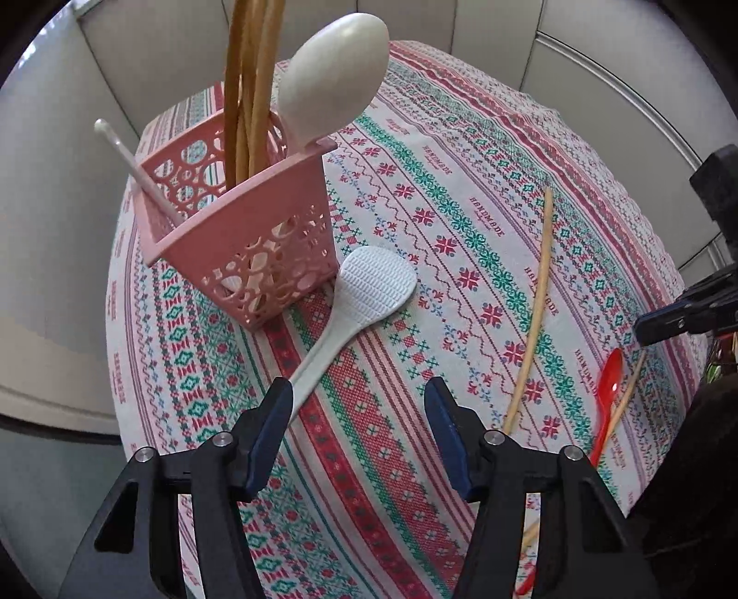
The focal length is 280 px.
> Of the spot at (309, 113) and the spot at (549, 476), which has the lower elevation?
spot at (549, 476)
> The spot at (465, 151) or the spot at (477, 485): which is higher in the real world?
spot at (477, 485)
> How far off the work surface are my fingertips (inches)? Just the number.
1.0
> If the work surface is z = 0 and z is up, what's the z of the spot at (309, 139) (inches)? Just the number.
4.0
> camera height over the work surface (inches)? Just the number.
6.3
